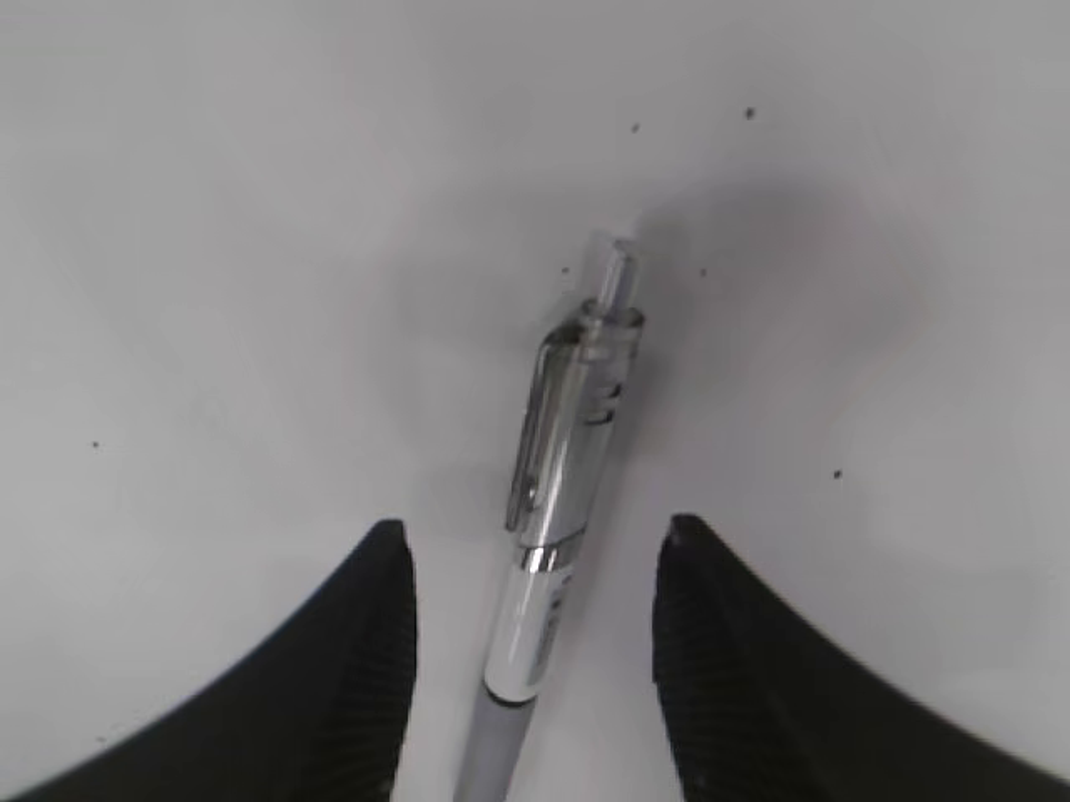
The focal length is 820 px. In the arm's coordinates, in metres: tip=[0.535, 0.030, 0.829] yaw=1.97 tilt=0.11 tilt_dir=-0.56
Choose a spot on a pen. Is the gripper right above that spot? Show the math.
Pen: pixel (585, 360)
Where the gripper would land: (541, 454)
Offset right in the image ≈ 0.007 m
Offset up in the image ≈ 0.018 m
Image right, in the arm's axes = (cos(yaw), sin(yaw)) = (cos(1.97), sin(1.97)) = (-0.389, 0.921)
Image up, in the arm's axes = (-sin(yaw), cos(yaw)) = (-0.921, -0.389)
Move = offset right × image right + offset up × image up = 0.007 × (-0.389, 0.921) + 0.018 × (-0.921, -0.389) = (-0.019, -0.001) m
Target = tip + move = (0.535, 0.030) + (-0.019, -0.001) = (0.516, 0.029) m
Distance to move = √((-0.019)² + (-0.001)²) = 0.019 m
Lined up (within 0.02 m)? 0.019 < 0.02, so yes
